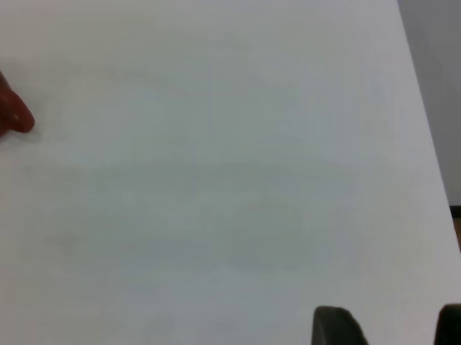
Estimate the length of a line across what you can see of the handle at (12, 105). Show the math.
Real size ≈ 2.3 cm
Endpoints: (3, 113), (21, 100)
Size in the image = √((21 - 3)² + (113 - 100)²) = 22 px
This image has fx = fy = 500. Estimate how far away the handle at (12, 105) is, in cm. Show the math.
Depth = focal length × real size / size in the image = 500 × 2.3 / 22 = 52.3 cm
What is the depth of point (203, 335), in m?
0.472
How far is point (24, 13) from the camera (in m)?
0.689
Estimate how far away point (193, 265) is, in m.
0.506
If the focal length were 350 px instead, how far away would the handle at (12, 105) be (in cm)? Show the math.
Depth = focal length × real size / size in the image = 350 × 2.3 / 22 = 36.6 cm
